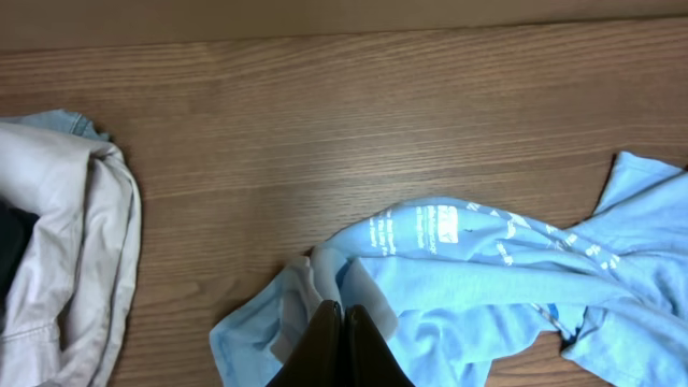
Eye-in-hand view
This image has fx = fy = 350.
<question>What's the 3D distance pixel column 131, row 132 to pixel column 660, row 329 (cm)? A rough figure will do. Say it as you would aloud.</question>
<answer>fifty-six centimetres</answer>
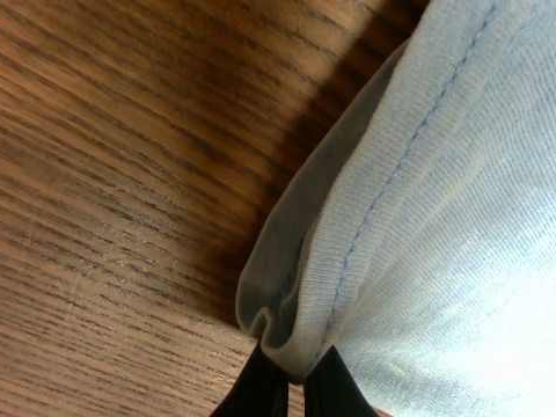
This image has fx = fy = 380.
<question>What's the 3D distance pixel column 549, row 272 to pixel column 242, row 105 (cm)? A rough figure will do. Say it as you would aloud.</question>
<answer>nine centimetres</answer>
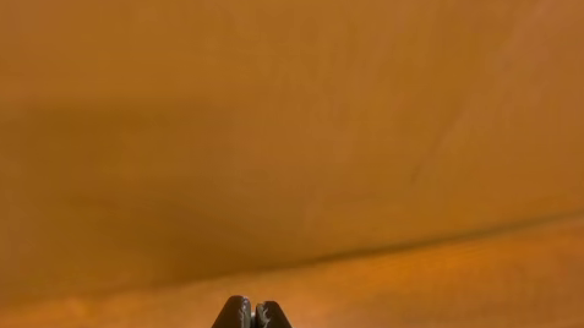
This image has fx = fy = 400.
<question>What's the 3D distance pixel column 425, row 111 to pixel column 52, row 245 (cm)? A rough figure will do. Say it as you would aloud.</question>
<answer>forty-one centimetres</answer>
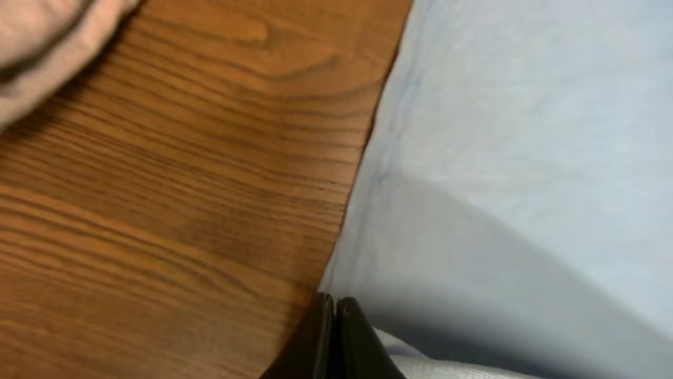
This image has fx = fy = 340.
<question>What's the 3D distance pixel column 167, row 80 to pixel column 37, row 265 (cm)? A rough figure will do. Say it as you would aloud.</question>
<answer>twelve centimetres</answer>
